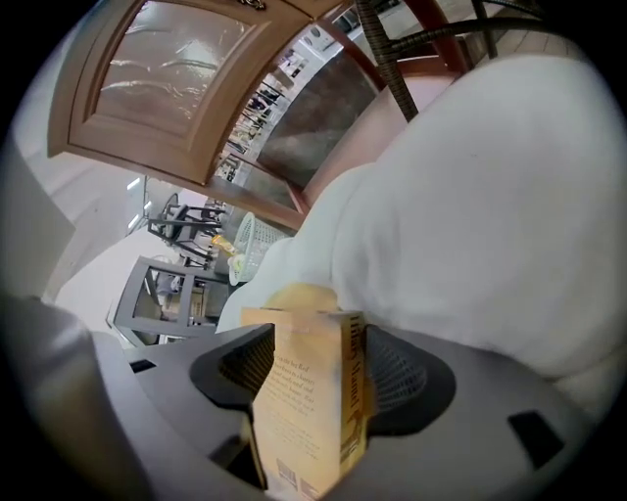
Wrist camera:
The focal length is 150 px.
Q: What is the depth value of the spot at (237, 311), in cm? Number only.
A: 36.8
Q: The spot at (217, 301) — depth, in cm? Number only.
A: 102.0
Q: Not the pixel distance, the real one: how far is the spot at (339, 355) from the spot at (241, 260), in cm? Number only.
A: 52.3
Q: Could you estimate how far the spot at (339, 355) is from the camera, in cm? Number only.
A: 8.9
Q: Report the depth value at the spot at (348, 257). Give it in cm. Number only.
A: 14.2
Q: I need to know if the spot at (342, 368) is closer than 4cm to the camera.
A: no
